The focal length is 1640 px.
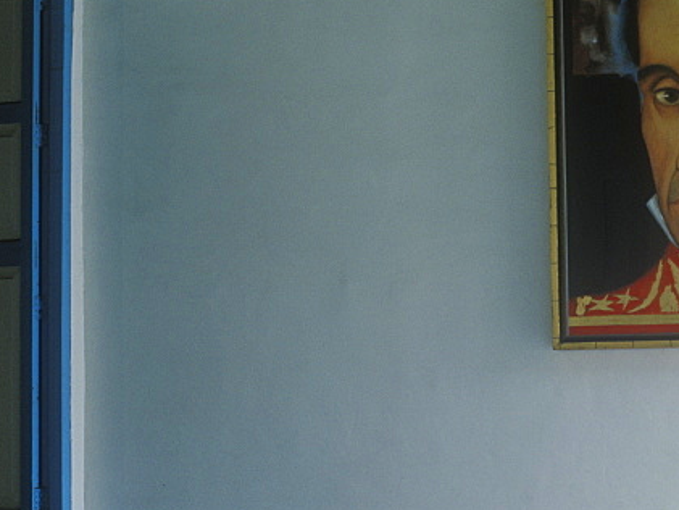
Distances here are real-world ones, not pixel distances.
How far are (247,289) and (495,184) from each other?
3.57ft

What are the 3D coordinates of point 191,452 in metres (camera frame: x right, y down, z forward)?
(-0.61, 0.81, 6.67)

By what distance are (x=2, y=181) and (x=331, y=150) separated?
1351mm

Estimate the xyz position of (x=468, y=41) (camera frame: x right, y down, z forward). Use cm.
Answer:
(51, -84, 655)

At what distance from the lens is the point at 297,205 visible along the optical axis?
6668 millimetres

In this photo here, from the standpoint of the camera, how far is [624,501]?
6.28m

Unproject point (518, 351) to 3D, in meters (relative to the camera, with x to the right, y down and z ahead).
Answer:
(0.70, 0.37, 6.41)

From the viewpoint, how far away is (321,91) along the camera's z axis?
667cm

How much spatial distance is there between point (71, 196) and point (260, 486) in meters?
1.43

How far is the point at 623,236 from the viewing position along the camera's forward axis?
6.29m

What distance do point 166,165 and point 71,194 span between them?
41cm

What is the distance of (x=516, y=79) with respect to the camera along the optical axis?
649 centimetres

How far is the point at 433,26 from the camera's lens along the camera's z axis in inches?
259

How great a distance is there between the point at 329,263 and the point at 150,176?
86 cm

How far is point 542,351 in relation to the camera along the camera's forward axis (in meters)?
6.39

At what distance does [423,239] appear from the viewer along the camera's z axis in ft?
21.4

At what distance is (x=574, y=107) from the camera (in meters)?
6.38

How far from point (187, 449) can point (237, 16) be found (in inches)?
70.3
